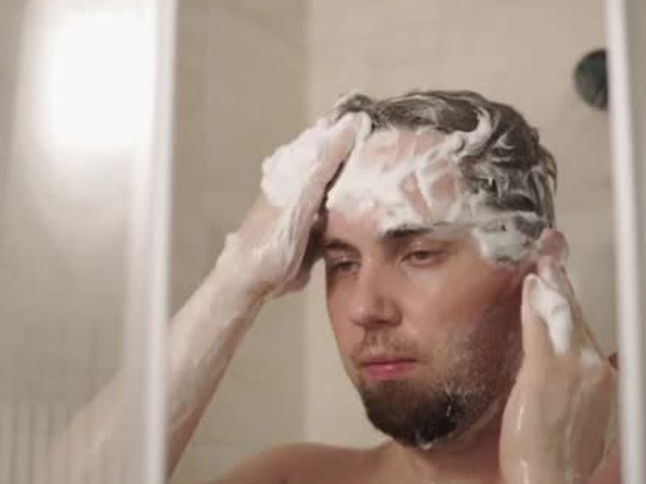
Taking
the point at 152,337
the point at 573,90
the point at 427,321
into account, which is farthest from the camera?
the point at 573,90

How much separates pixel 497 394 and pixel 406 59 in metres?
0.48

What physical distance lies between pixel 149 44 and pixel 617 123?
0.37 m

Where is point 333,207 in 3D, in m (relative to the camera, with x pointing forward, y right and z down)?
(0.87, 0.01, -0.03)

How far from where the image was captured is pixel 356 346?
87 cm

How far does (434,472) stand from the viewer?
2.79 ft

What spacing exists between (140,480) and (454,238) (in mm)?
346

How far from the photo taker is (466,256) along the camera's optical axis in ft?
2.69

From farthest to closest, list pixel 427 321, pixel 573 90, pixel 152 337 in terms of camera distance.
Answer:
pixel 573 90 > pixel 427 321 > pixel 152 337

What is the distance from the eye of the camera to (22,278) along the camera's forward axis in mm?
757

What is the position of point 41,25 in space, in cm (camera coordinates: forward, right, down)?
(80, -25, -19)

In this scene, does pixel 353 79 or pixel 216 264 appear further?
pixel 353 79

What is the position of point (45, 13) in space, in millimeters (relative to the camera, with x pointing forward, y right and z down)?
(797, -243, -201)

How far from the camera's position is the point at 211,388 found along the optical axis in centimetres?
84

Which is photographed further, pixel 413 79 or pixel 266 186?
pixel 413 79

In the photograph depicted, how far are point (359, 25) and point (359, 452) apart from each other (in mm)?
543

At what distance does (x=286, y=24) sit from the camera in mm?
1191

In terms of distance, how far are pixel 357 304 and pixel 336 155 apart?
15 centimetres

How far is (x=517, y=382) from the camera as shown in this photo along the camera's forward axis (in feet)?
2.37

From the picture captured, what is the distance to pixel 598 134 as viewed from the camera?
960 mm

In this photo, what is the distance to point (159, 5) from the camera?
2.38 feet

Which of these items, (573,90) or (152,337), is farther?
(573,90)

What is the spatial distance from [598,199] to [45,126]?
54 cm
